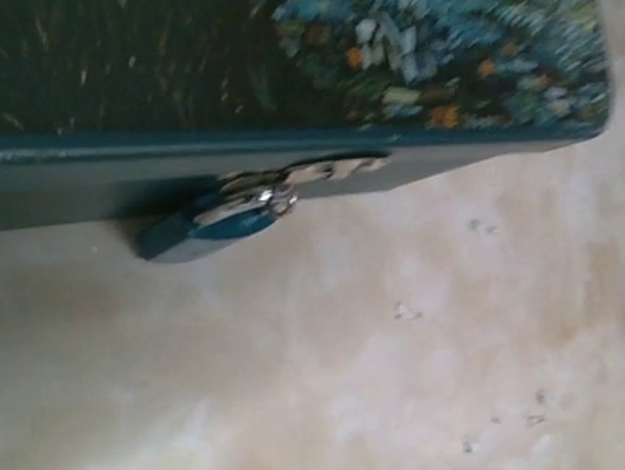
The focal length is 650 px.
Q: Judge whether the padlock seen at [225, 212] lies more than 9 cm away from the camera. Return a boolean.
A: True
Q: which of the painted box seen at [152, 25] and the point at [10, 366] does the camera see from farther away
Answer in a sentence.
A: Given the painted box seen at [152, 25] and the point at [10, 366], the farther one from the lens is the point at [10, 366].
Q: Give the 3D distance separating the padlock seen at [225, 212] and the point at [301, 427]. Give it in centimetres. Answer in a sentence.
A: The actual distance between the padlock seen at [225, 212] and the point at [301, 427] is close to 7.5 cm.
